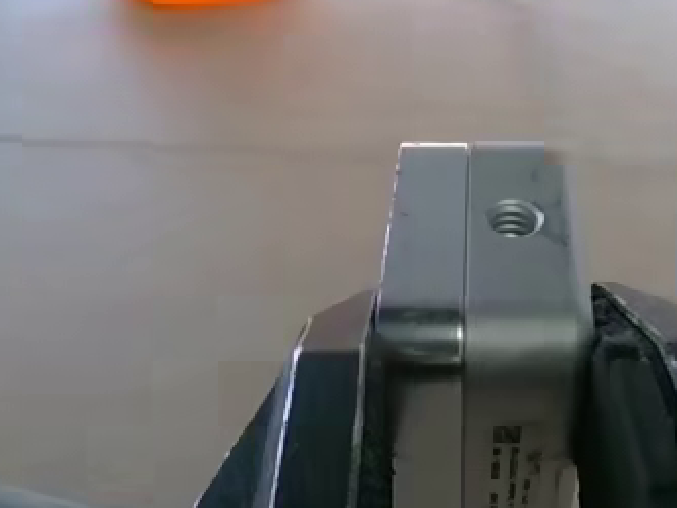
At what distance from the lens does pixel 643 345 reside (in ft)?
0.24

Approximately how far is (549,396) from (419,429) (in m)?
0.01

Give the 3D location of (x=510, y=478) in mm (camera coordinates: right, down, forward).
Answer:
(19, 25, 88)

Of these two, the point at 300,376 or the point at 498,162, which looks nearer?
the point at 300,376

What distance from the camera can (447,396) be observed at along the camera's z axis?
8.2cm

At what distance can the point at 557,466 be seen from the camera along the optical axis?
86 millimetres

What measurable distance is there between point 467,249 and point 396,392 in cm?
1.8

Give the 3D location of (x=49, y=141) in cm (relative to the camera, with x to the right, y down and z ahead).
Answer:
(-9.5, -3.7, 27.5)

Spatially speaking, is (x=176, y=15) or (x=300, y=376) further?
(x=176, y=15)

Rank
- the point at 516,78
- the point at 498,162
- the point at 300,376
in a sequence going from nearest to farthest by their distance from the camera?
the point at 300,376
the point at 498,162
the point at 516,78

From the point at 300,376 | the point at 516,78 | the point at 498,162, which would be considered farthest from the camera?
the point at 516,78

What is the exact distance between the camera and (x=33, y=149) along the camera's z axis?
0.27m

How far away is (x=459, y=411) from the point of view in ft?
0.27

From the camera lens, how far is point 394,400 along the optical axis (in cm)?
8.3

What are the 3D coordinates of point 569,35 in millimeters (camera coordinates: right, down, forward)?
(100, -94, 340)

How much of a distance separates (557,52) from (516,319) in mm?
271

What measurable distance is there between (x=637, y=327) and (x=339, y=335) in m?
0.03

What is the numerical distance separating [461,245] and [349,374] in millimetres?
25

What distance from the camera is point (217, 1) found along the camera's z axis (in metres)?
0.38

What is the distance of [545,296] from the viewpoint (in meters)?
0.08

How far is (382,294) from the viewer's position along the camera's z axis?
0.279 ft
